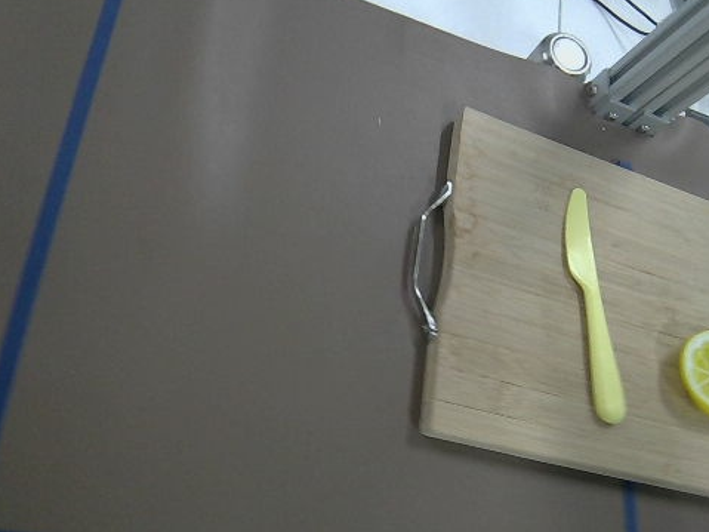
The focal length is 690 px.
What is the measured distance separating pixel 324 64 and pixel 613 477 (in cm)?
35.5

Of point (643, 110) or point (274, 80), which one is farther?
point (643, 110)

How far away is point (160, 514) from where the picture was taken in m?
0.37

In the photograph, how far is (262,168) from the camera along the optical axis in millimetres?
457

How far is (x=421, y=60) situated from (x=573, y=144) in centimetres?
13.9

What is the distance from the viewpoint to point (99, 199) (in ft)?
1.36

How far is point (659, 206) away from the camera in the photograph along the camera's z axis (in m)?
0.55

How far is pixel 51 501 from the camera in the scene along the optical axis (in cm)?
35.2

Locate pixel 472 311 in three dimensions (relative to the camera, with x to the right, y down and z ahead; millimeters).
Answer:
(79, 31, 457)

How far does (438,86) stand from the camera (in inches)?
20.88

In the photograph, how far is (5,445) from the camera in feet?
1.16

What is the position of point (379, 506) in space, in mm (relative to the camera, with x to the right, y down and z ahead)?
(15, 144, 406)

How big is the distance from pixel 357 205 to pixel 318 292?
2.78 inches

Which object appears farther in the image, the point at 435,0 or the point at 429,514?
the point at 435,0

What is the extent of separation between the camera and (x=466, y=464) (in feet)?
1.42

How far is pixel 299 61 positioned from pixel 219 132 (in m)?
0.09

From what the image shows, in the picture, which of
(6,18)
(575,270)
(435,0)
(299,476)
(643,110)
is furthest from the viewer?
(435,0)

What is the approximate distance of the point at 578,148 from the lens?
21.77 inches

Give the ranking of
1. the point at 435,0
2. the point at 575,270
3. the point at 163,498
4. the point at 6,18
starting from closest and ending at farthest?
the point at 163,498, the point at 6,18, the point at 575,270, the point at 435,0

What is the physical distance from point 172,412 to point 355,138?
0.23m

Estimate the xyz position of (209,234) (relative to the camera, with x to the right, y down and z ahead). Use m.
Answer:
(-0.090, -0.019, 0.430)

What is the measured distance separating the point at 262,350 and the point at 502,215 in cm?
19.8

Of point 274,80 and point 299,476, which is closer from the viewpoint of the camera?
point 299,476
